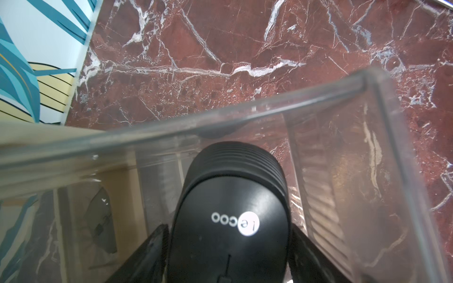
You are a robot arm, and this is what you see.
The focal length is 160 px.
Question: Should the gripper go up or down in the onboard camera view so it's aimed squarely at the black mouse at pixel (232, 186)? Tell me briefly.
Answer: Up in the wrist-cam view.

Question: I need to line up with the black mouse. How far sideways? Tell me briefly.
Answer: Should be 0.3 cm to the right.

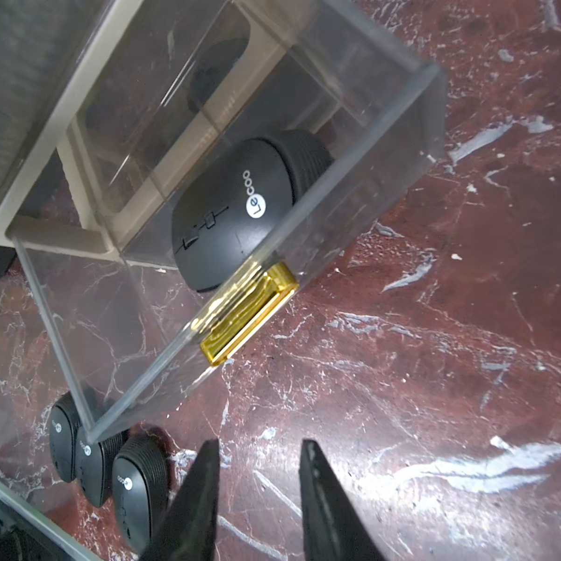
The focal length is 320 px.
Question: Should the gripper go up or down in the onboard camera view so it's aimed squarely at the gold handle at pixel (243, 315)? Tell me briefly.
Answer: Up in the wrist-cam view.

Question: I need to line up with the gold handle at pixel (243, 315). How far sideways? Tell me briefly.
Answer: Should be 0.6 cm to the left.

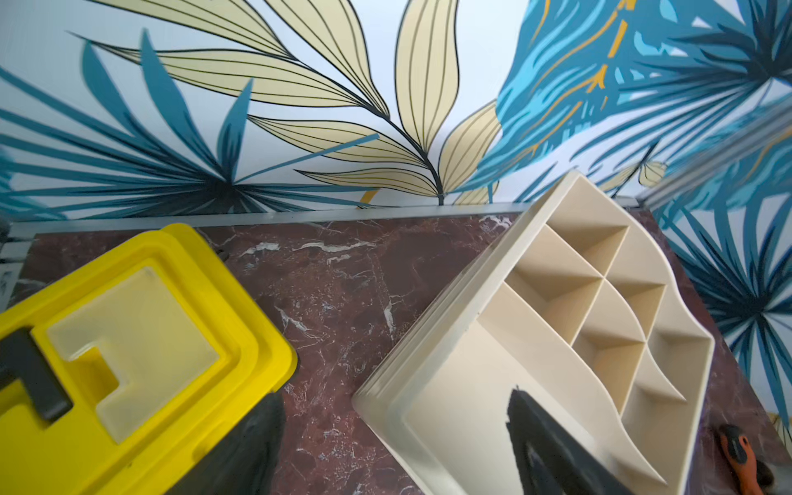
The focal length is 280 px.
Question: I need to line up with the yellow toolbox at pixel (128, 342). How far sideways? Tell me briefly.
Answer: Should be 19.1 cm to the left.

